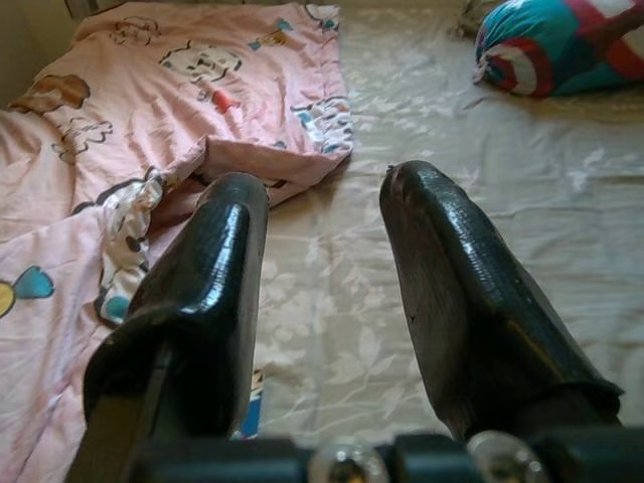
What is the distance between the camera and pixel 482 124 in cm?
77.1

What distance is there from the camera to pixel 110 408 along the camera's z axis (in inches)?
2.47

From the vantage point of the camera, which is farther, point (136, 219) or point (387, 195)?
point (136, 219)

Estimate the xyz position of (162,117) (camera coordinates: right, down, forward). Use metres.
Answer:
(-0.286, -0.224, 0.737)

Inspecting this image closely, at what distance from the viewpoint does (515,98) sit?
2.732 feet

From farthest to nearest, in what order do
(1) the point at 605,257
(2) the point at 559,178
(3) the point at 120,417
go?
(2) the point at 559,178
(1) the point at 605,257
(3) the point at 120,417

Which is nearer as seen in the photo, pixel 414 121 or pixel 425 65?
pixel 414 121

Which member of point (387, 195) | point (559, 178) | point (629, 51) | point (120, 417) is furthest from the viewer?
point (629, 51)

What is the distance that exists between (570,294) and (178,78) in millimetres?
810

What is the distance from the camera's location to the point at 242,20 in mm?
1050

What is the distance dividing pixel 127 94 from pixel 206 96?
0.516 ft

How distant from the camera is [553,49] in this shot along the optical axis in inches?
29.81

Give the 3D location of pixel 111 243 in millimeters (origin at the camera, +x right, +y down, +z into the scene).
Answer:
(-243, 5, 472)

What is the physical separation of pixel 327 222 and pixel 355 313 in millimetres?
158

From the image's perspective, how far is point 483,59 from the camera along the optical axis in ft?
2.785

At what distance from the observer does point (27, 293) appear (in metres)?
0.433

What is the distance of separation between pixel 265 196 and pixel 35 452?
0.386 meters

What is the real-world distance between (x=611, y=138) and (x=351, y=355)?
2.204 feet

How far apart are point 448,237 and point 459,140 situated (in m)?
0.735

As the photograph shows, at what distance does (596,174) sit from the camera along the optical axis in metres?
0.668

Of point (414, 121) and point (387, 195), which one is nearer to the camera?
point (387, 195)

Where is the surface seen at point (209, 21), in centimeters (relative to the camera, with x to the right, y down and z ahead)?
(-28.3, -57.1, 104.8)

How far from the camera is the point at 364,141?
727 mm
